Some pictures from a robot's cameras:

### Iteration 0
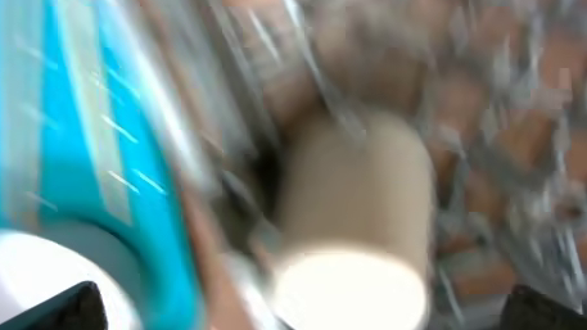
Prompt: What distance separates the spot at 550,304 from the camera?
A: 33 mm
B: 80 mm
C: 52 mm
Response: B

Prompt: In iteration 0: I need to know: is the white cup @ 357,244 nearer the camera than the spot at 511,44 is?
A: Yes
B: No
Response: A

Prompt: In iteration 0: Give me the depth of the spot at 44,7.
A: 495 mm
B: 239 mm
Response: B


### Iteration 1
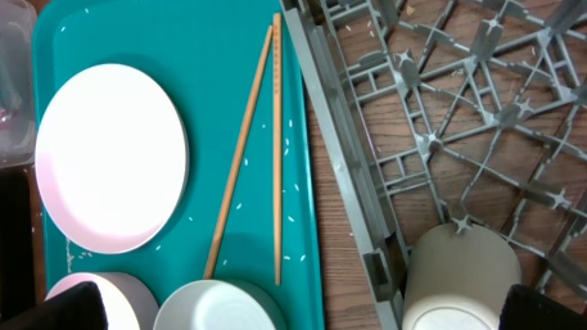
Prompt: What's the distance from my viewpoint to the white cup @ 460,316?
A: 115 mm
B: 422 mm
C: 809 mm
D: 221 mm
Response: D

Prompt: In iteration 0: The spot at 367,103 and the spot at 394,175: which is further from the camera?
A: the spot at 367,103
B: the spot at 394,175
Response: A


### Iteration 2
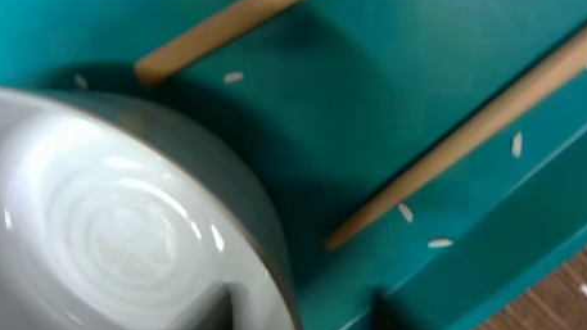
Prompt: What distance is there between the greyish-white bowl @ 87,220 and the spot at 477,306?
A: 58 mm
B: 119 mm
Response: B

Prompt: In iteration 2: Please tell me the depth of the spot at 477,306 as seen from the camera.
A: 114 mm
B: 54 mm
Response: A

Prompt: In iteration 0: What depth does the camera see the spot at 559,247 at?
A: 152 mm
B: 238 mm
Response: B

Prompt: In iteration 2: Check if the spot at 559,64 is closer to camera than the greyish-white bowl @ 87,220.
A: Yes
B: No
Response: A

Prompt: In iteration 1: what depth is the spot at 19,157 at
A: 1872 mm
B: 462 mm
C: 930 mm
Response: B

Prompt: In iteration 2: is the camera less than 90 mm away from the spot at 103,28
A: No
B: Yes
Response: A

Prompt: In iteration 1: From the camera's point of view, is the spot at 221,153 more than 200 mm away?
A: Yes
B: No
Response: A

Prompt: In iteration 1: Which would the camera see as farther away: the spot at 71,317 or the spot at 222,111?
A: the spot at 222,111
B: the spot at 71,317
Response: A

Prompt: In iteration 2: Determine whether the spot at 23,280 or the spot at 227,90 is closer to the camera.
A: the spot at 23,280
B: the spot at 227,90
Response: B

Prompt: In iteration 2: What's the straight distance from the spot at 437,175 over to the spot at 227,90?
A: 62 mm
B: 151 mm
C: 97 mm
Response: A

